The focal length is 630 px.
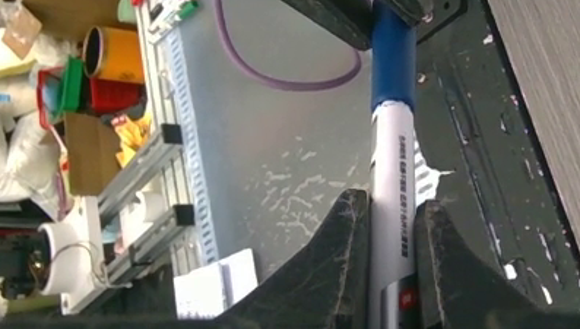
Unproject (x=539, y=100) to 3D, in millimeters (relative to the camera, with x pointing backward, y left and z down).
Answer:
(-434, -181, -46)

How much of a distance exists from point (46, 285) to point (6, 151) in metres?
2.381

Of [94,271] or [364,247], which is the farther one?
[94,271]

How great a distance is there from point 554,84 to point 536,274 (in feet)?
0.451

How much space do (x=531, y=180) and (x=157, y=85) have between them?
0.666m

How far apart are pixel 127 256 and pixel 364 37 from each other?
2.837 ft

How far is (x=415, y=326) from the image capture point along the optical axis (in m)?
0.108

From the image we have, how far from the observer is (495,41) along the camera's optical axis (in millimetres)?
470

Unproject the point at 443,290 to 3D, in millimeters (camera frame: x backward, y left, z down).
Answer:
(-87, -22, 18)

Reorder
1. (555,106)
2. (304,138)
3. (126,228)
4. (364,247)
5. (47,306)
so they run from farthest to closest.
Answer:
(47,306) > (126,228) > (304,138) > (555,106) > (364,247)

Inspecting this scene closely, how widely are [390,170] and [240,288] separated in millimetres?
635

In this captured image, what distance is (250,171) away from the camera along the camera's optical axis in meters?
0.753

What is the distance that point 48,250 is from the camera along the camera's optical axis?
1.064m

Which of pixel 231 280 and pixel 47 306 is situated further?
pixel 47 306

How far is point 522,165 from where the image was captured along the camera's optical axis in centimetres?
44.5

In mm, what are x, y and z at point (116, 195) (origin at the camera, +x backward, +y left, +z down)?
(-1031, 257, 45)

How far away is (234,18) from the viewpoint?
0.804 meters

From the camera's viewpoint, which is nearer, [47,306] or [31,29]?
[47,306]

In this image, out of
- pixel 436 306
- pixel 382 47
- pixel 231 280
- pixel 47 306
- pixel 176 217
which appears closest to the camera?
pixel 436 306

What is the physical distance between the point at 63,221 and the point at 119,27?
7.052ft

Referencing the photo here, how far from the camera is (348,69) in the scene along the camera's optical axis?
0.612 meters

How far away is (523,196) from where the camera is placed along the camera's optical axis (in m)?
0.445

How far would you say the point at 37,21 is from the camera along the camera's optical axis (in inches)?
113.55
